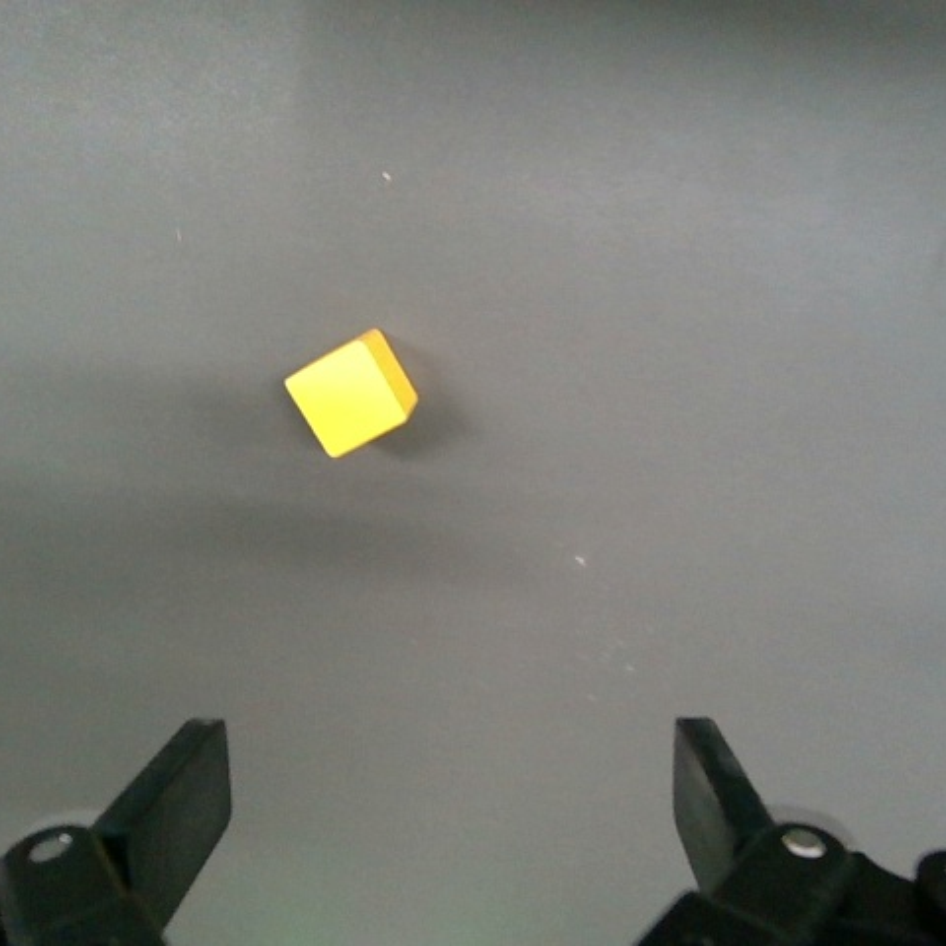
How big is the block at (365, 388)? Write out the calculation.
Real span ≈ 6.4 cm
Edge pixels: (307, 423), (402, 367)
Span in pixels = sqrt((402 - 307)^2 + (423 - 367)^2) = 110 px
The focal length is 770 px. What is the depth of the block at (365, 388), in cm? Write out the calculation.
Depth = focal length * real span / span in pixels = 770 * 6.4 / 110 = 44.8 cm
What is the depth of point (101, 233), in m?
0.44
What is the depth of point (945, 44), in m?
0.40
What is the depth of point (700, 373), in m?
0.45
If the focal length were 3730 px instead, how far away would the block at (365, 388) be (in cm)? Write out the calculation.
Depth = focal length * real span / span in pixels = 3730 * 6.4 / 110 = 217.0 cm
